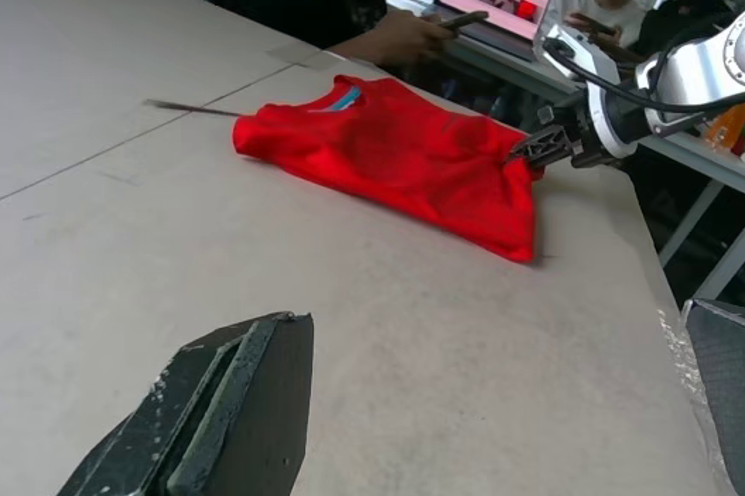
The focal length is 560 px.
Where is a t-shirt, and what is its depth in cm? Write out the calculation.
Pixel: (376, 143)
Edges: (289, 106), (532, 201)
Apparent size = √((532 - 289)² + (201 - 106)²) = 261 px
Physical size ≈ 22.4 cm
Depth = focal length × physical size / apparent size = 560 × 22.4 / 261 = 48.1 cm
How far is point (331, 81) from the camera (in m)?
0.673
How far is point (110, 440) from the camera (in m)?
0.062
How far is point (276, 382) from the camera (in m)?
0.080
